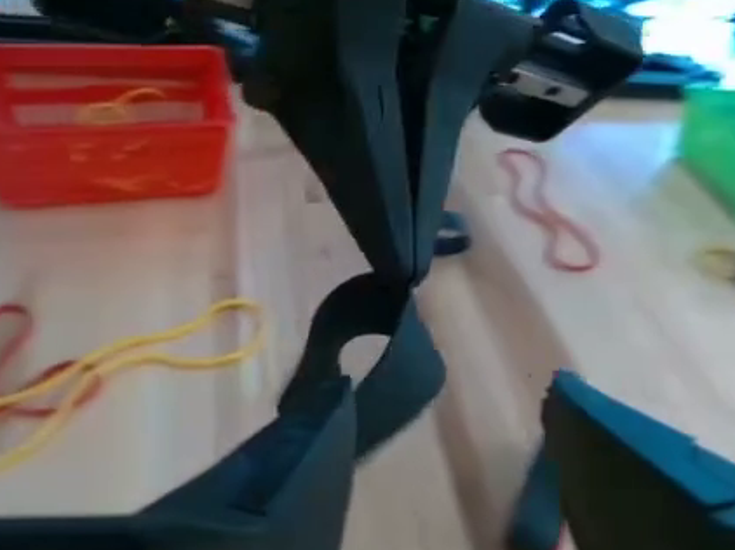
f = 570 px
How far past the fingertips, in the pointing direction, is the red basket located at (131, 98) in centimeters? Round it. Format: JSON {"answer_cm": 33}
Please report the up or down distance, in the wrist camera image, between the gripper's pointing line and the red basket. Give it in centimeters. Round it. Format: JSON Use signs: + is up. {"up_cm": 5}
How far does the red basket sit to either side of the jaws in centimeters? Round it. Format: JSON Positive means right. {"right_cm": -20}
